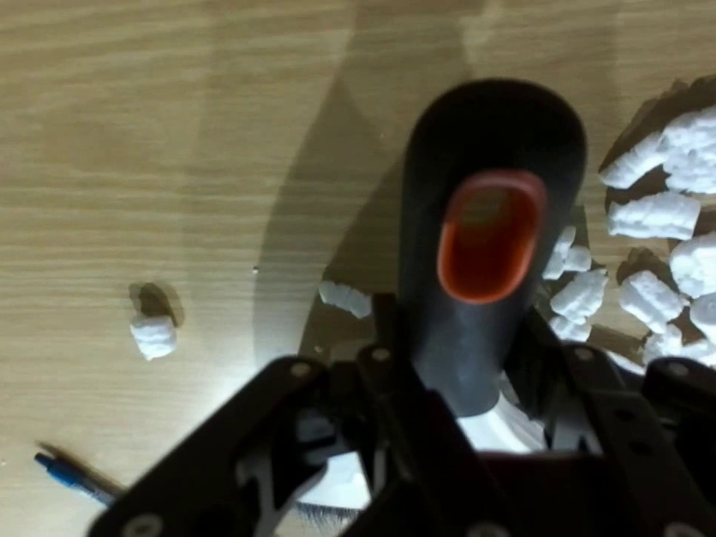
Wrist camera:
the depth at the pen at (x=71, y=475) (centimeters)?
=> 33.7 centimeters
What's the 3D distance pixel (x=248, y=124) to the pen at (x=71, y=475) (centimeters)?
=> 25.8 centimeters
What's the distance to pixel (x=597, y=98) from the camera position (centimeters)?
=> 20.3 centimeters
